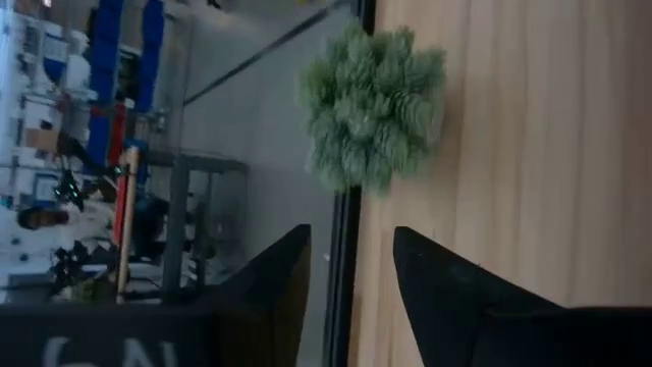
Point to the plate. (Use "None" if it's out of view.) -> None
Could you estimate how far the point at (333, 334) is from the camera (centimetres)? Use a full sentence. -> Seen from the camera, the point at (333, 334) lies at a depth of 40.7 cm.
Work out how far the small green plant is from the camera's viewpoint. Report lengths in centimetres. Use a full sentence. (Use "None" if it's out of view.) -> From where the picture was taken, the small green plant is about 25.1 cm away.
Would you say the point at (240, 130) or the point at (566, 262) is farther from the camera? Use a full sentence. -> In terms of distance to the camera, between the point at (240, 130) and the point at (566, 262) the larger belongs to the point at (240, 130).
